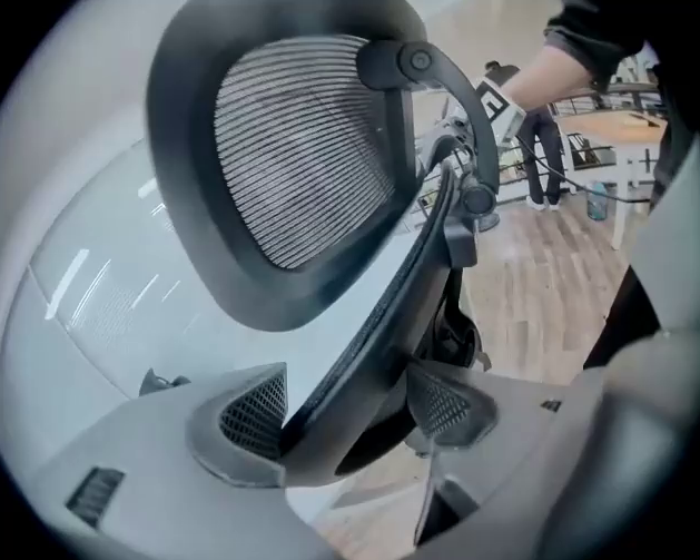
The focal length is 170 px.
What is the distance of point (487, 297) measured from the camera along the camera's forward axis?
93.7 centimetres

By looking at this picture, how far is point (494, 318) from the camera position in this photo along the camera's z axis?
0.82 metres

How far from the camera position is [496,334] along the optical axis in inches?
29.59

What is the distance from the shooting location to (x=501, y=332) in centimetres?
74.1

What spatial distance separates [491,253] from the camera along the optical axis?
114.5 centimetres
